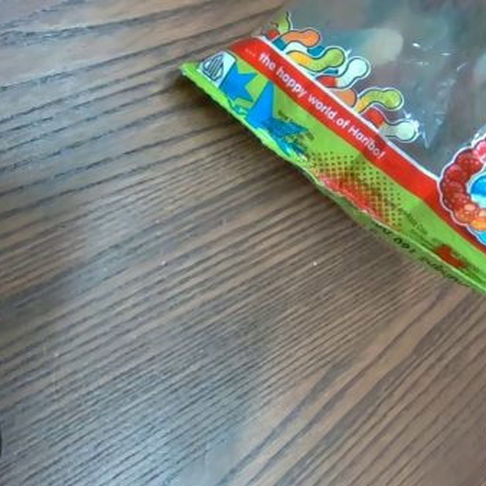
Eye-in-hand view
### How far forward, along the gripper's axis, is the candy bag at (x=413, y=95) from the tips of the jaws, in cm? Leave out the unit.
8.7

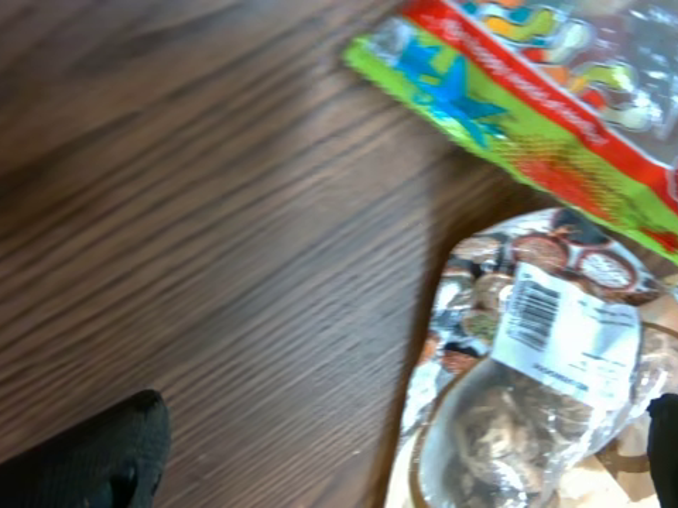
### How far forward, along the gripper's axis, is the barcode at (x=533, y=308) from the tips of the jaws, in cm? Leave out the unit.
6.6

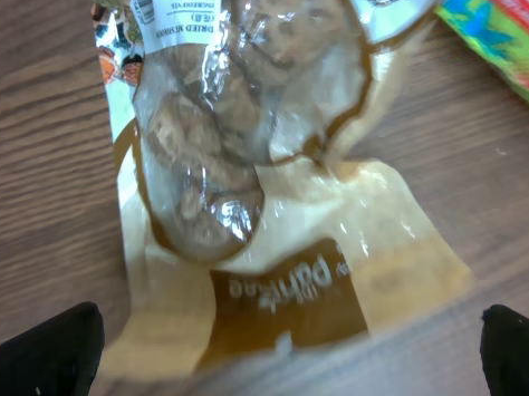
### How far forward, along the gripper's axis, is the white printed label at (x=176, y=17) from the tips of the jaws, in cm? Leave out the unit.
7.9

